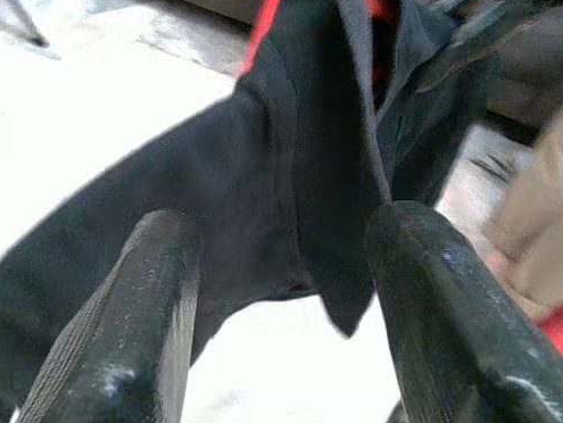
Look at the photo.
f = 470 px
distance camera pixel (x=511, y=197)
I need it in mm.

It's 978 mm away.

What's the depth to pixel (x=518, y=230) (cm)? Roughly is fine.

Around 97 cm.

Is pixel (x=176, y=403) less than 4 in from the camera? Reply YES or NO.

YES

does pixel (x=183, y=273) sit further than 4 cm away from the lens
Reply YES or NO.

YES

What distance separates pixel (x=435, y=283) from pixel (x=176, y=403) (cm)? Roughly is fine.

The distance is about 4 cm.

